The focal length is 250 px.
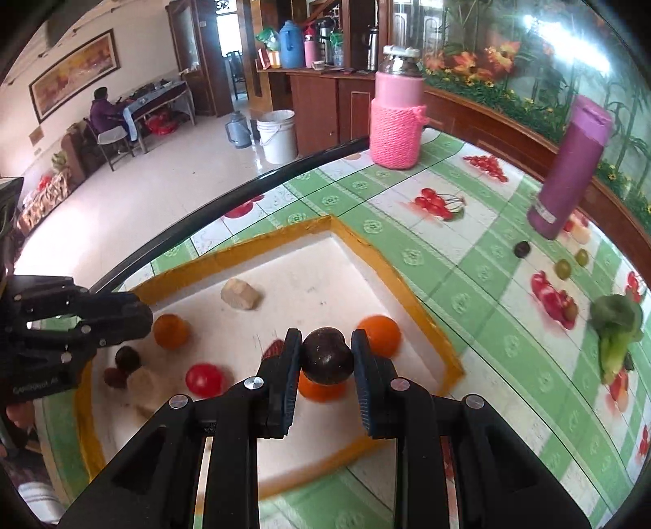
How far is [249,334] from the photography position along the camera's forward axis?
7.90 inches

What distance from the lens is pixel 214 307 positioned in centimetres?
21.6

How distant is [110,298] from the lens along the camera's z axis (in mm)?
130

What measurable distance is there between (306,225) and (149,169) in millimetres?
2855

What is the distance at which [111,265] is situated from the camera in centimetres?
129.6

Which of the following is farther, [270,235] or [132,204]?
[132,204]

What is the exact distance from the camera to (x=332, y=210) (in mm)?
291

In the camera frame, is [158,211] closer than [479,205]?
No

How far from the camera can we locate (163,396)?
163 millimetres

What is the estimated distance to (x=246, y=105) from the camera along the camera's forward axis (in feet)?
10.103

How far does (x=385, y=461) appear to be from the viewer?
136 millimetres

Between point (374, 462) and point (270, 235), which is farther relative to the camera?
point (270, 235)

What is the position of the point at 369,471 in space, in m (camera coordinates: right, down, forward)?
(0.032, 0.141, 0.133)

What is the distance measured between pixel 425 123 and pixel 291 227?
239 millimetres

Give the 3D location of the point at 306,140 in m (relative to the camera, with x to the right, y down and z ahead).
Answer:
(-0.110, -0.887, 1.524)

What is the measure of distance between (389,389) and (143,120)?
4.376 m

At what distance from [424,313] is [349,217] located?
158 millimetres
